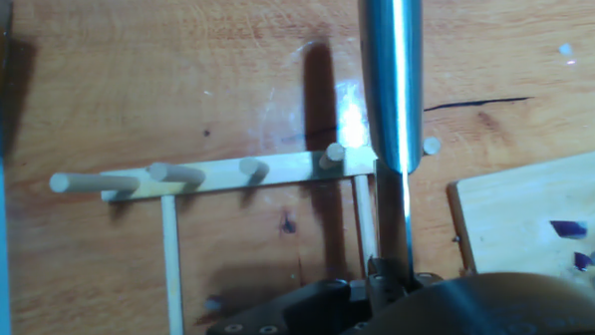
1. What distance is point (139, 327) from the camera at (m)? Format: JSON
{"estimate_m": 0.310}
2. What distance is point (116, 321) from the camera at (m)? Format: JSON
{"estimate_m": 0.311}
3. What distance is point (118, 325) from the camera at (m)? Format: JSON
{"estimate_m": 0.311}
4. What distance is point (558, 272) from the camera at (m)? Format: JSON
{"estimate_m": 0.297}
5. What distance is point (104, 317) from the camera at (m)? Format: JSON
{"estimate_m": 0.311}
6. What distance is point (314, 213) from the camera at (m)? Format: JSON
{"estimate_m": 0.317}
